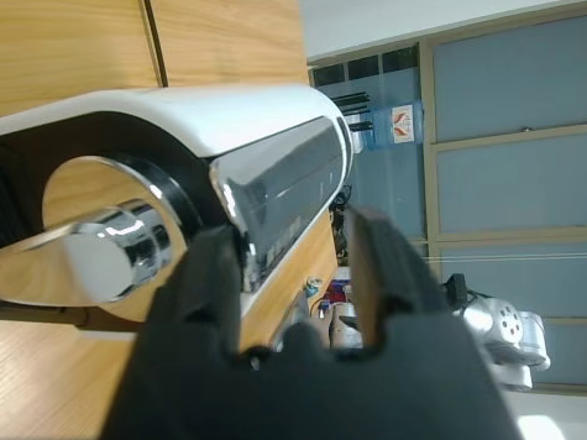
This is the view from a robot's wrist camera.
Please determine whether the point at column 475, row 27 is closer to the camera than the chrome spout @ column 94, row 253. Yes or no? no
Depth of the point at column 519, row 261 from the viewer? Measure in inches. 100 inches
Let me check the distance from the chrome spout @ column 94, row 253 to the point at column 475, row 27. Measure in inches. 103 inches
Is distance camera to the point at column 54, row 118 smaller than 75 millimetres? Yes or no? no
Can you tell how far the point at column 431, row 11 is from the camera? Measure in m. 2.11 metres
